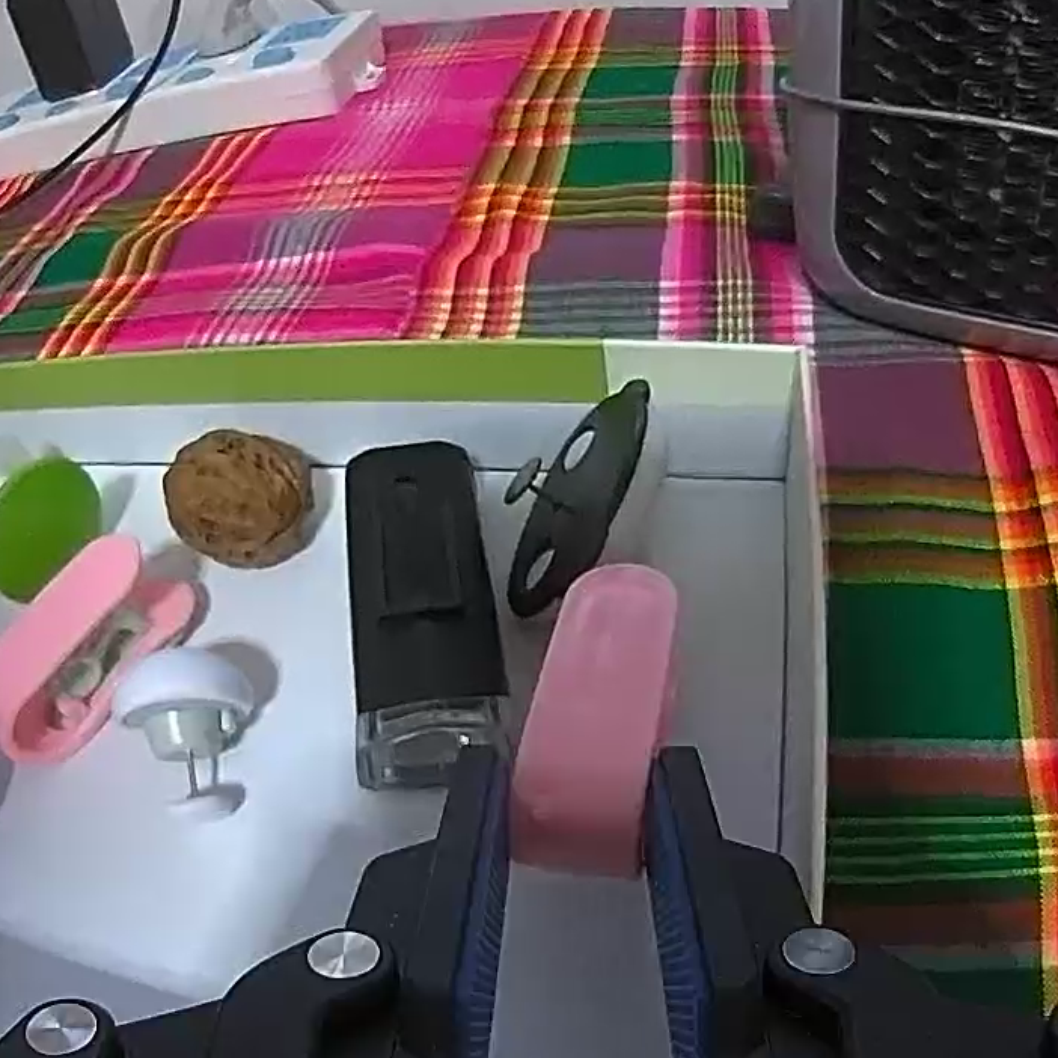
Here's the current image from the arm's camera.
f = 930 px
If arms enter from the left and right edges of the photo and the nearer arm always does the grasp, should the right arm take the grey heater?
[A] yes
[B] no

[A] yes

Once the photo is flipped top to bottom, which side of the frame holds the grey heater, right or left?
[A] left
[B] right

[B] right

